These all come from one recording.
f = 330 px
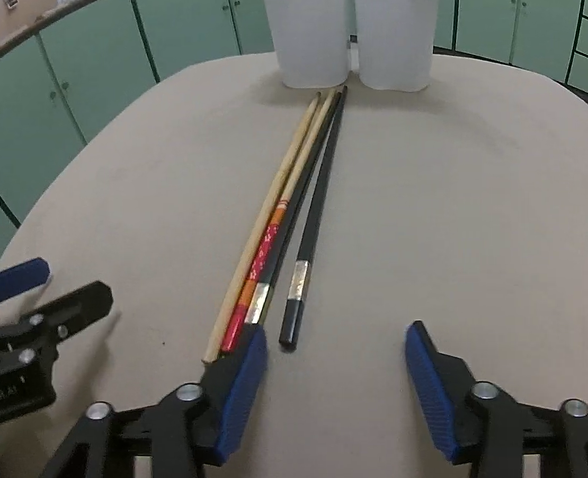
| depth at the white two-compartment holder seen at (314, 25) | 0.233 metres |
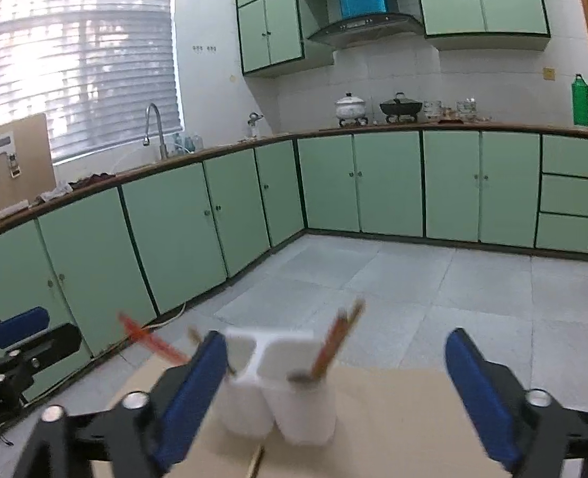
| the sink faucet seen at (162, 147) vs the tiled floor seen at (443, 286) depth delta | 0.389 metres |
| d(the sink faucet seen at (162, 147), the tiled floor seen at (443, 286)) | 1.840 metres |
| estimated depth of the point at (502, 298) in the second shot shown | 1.297 metres |
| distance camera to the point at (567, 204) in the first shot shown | 0.148 metres |
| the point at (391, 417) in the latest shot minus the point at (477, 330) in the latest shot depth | -0.799 metres |
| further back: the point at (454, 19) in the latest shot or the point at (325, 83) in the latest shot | The point at (325, 83) in the latest shot |
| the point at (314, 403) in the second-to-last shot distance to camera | 0.112 metres |
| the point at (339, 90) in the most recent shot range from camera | 2.547 metres |
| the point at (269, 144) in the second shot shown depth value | 2.137 metres |
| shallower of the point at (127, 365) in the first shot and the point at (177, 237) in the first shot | The point at (127, 365) in the first shot |
